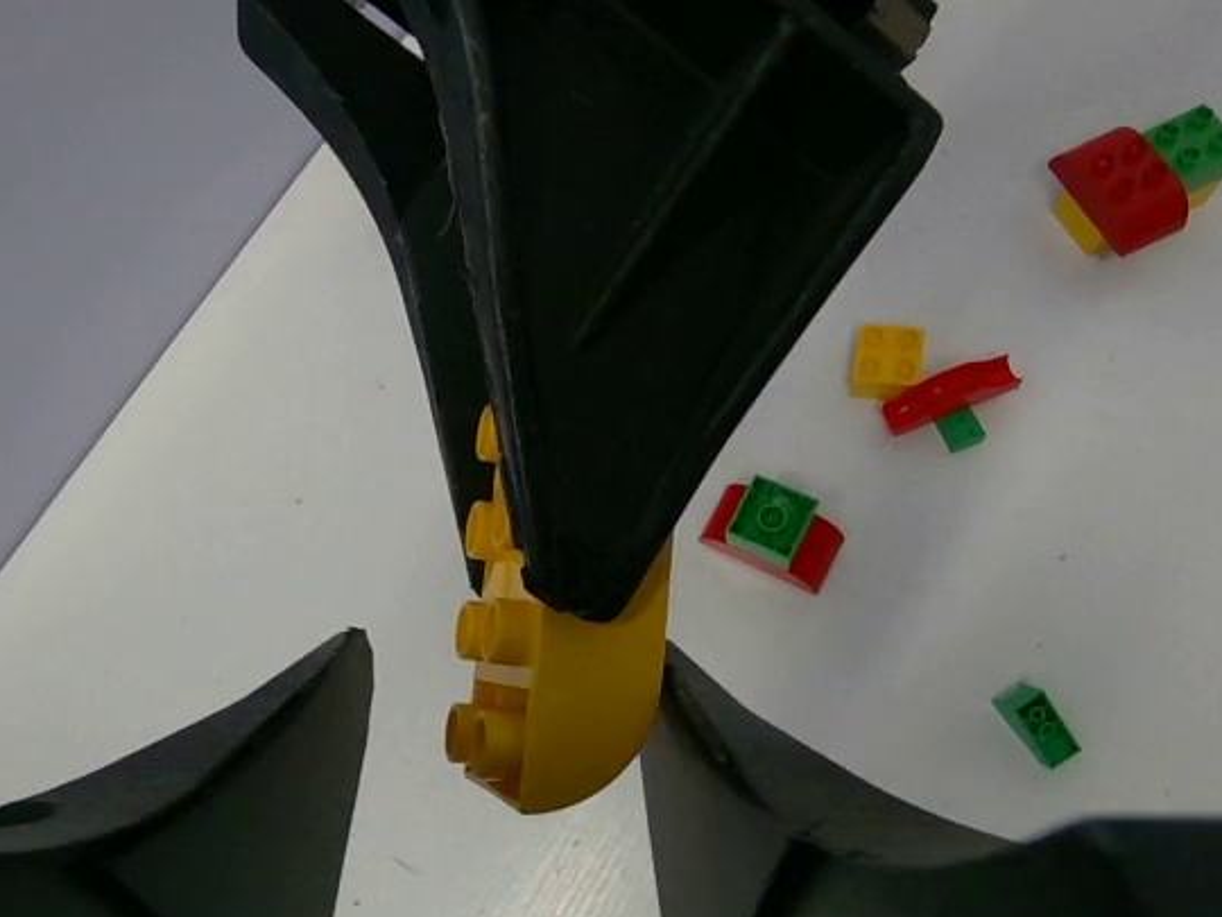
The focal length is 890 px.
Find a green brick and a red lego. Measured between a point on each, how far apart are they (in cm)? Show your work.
Green brick: pixel (1028, 712), depth ≈ 38.2 cm
Red lego: pixel (1123, 186), depth ≈ 41.5 cm
Difference across the image ≈ 25.1 cm
Depth difference = 41.5 - 38.2 = 3.3 cm
Straight-line distance = sqrt(difference across the image^2 + depth difference^2) = sqrt(25.1^2 + 3.3^2) = 25.3 cm
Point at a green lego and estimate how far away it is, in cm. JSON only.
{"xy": [1195, 141], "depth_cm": 41.3}
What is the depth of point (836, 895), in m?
0.06
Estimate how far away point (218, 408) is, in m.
0.54
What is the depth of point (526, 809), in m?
0.12
